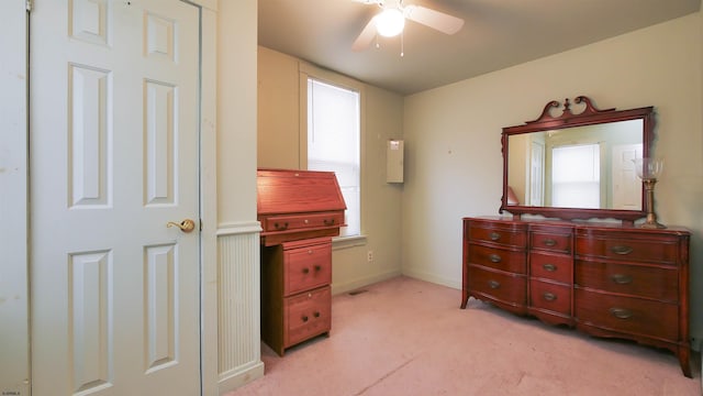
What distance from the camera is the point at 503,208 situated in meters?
3.16

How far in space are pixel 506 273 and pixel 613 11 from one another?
2100mm

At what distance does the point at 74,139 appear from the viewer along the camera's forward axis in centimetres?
130

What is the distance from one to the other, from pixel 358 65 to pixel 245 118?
1700 mm

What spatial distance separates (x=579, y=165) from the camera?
2.69 m

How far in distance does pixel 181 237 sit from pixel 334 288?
206 centimetres

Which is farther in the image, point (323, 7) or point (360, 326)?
point (360, 326)

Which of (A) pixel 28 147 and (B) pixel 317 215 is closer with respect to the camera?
(A) pixel 28 147

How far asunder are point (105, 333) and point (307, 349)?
1236 millimetres

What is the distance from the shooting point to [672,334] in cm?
194

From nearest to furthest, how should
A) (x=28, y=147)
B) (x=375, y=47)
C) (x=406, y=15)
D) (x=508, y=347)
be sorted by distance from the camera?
(x=28, y=147)
(x=406, y=15)
(x=508, y=347)
(x=375, y=47)

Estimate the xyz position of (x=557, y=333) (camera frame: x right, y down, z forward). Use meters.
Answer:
(1.64, 1.08, 2.43)

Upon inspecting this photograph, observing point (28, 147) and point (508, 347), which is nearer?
point (28, 147)

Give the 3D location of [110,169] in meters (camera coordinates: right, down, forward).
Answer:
(-1.08, -0.13, 1.37)

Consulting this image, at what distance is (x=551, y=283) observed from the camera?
242cm

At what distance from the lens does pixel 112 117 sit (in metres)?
1.37

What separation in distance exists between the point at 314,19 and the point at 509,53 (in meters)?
1.81

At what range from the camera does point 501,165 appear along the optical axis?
10.6ft

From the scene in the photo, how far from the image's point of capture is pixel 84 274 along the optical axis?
1.32 m

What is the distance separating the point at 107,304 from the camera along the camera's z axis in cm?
137

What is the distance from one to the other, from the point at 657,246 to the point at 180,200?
9.70 feet

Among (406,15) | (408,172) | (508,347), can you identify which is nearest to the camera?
(406,15)

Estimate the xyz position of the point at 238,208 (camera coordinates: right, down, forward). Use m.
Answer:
(-0.66, 0.06, 1.78)
